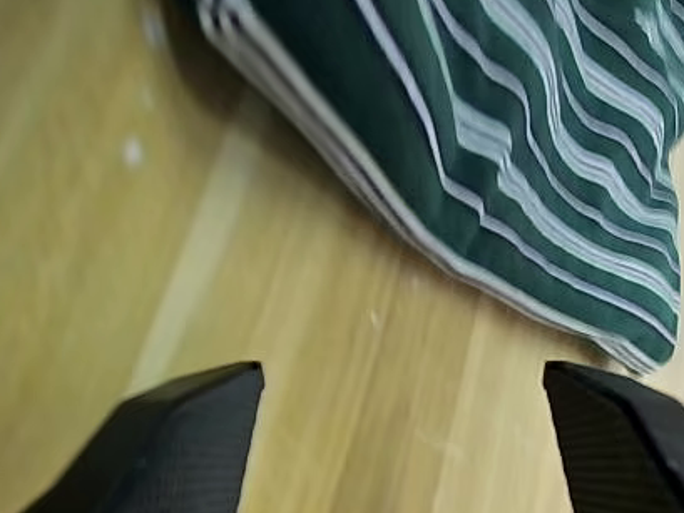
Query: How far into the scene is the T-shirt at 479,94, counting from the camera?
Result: 7.0 inches
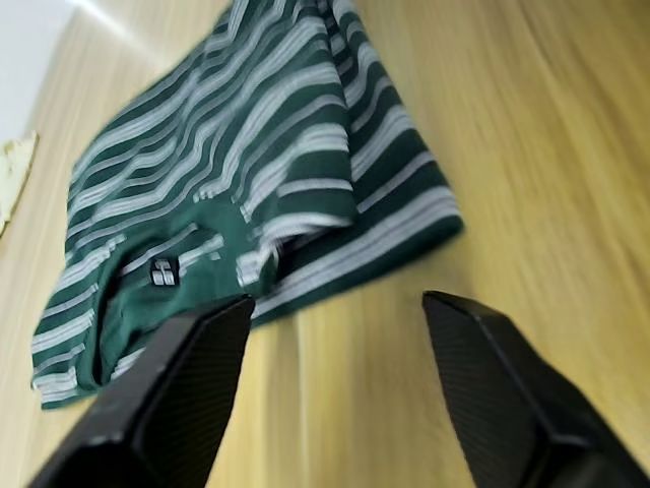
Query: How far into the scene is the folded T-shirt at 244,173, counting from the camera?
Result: 6.5 inches
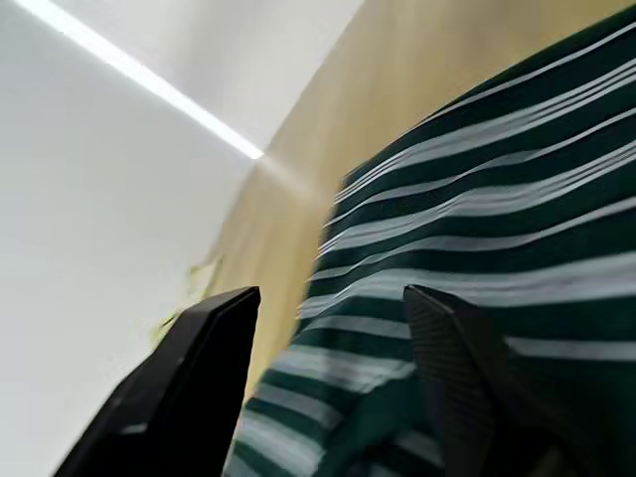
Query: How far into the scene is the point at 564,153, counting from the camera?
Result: 4.5 inches
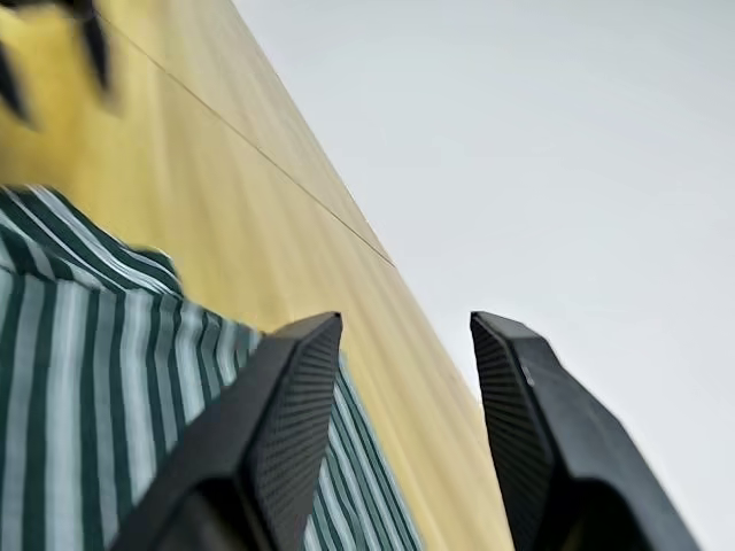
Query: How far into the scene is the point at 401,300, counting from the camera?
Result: 28.7 inches
